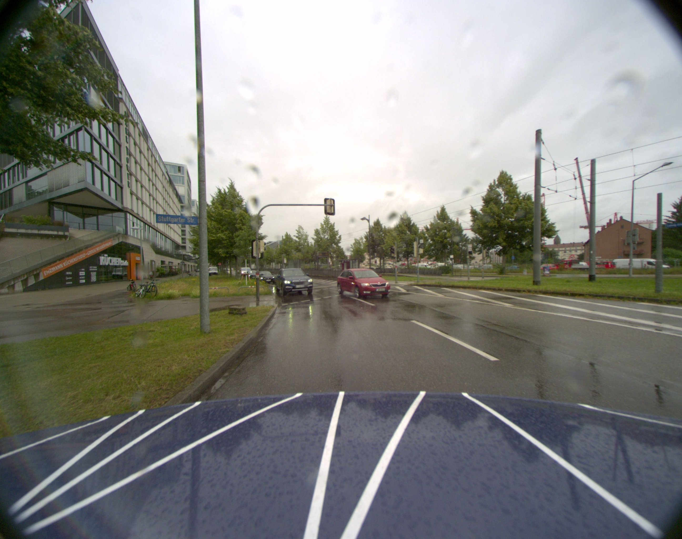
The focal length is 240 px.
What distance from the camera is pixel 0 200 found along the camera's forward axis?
36225 millimetres

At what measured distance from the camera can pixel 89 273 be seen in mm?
24287

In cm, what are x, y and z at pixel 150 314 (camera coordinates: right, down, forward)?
(-748, 163, 935)

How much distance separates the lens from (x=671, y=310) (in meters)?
6.89

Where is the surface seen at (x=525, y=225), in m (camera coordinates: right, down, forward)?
(24.23, -6.17, 31.69)

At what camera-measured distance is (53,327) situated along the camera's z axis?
23.7 feet

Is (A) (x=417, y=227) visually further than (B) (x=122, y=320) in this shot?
Yes

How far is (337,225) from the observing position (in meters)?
31.9

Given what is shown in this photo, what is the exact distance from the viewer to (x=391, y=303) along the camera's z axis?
10.2 m

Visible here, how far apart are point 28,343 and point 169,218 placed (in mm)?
72264

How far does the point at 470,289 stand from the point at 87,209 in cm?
4711

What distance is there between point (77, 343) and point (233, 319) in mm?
3516

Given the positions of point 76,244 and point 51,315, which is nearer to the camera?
point 51,315

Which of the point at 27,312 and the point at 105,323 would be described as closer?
the point at 105,323

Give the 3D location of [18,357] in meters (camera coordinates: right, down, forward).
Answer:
(-6.47, 1.70, 4.78)

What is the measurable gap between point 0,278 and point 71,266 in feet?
19.8

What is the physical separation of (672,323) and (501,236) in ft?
104

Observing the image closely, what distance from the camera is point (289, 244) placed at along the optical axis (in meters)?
48.6

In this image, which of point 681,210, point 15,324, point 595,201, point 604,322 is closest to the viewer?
point 604,322

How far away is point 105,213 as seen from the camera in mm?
34472

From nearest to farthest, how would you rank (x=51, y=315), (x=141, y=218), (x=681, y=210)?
1. (x=51, y=315)
2. (x=141, y=218)
3. (x=681, y=210)

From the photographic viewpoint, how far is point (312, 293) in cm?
1511

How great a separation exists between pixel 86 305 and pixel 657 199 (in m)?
23.6
